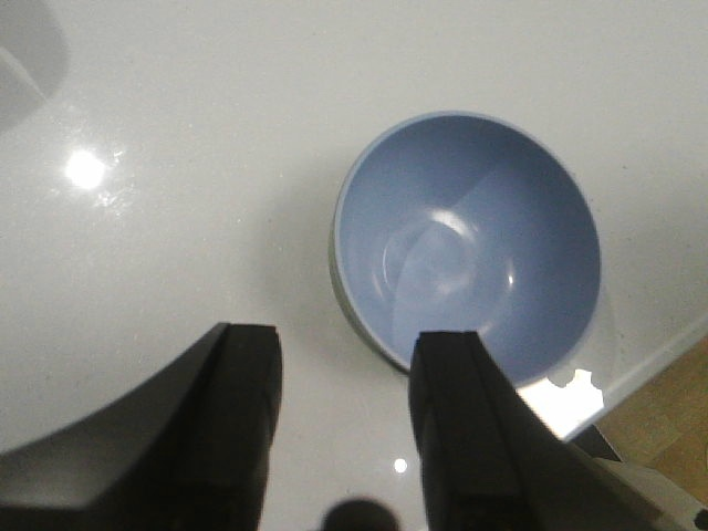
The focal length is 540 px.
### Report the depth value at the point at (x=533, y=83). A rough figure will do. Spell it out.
Thirty-six centimetres

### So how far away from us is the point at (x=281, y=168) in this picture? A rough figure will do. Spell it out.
Thirty-three centimetres

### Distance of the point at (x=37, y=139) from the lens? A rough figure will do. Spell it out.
Thirty-three centimetres

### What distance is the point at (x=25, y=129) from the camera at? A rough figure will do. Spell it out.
Thirty-three centimetres

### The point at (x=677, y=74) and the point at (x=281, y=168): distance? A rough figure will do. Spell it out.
Twenty-seven centimetres

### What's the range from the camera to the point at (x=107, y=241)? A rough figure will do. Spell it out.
Thirty-one centimetres

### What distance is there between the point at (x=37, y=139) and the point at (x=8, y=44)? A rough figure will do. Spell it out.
Seven centimetres

